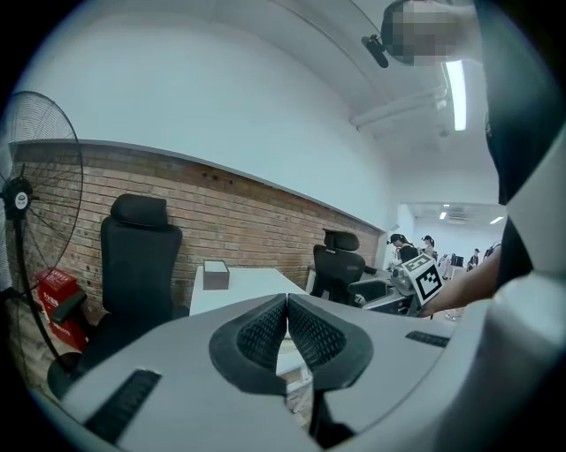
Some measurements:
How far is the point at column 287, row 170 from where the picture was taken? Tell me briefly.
Roughly 100.8 cm from the viewpoint.
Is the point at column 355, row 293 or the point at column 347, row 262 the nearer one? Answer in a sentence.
Pretty sure it's the point at column 355, row 293.
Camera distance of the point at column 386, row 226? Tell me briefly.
About 241.9 cm from the camera.
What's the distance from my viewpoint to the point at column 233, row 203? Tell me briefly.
92.6 cm or so.
